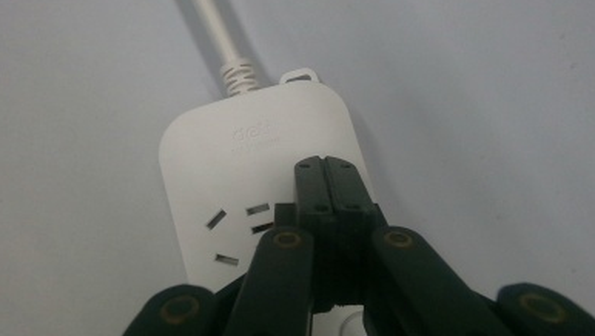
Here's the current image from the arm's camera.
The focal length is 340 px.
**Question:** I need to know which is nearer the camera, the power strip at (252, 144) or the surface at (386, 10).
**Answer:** The power strip at (252, 144).

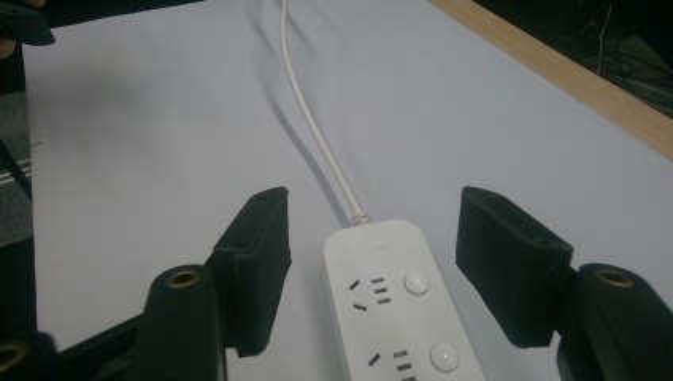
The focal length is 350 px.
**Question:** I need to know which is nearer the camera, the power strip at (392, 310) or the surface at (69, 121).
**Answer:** The power strip at (392, 310).

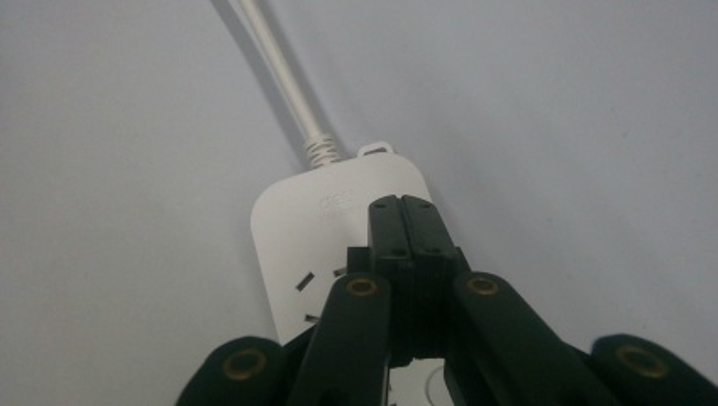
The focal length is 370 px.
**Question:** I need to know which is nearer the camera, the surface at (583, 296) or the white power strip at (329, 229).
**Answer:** The white power strip at (329, 229).

